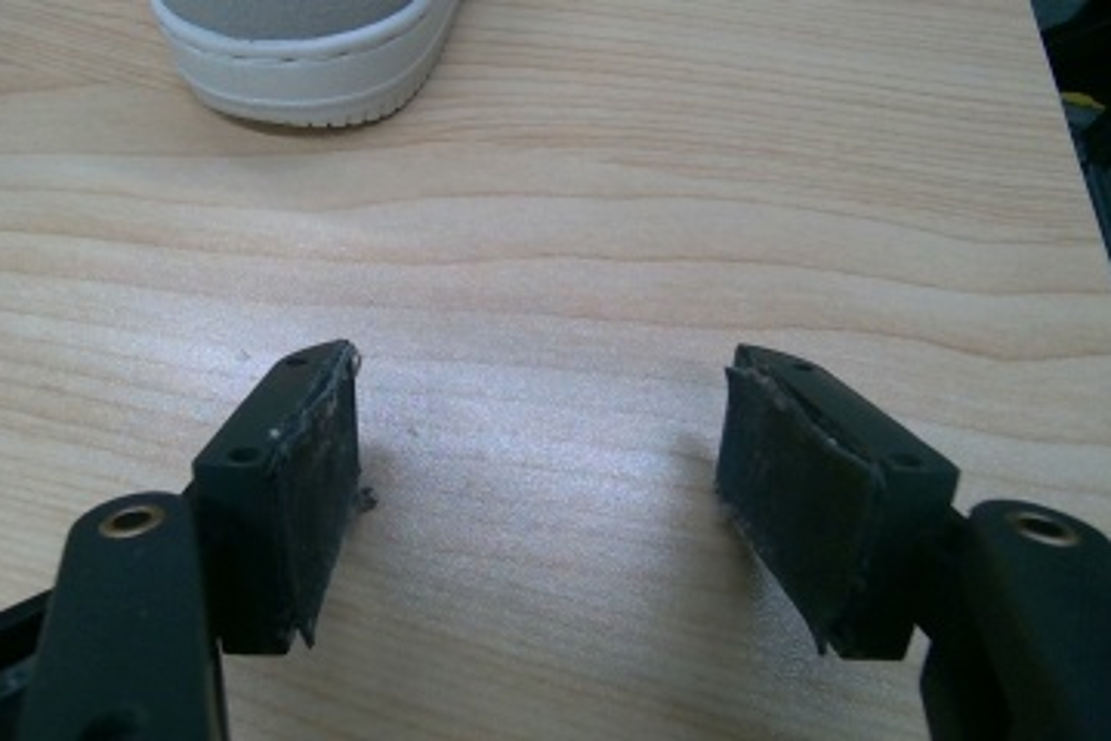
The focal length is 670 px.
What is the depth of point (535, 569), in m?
0.10
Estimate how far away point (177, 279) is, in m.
0.13
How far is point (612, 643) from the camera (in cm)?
9.5
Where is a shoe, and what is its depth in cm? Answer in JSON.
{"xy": [297, 63], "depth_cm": 12.5}
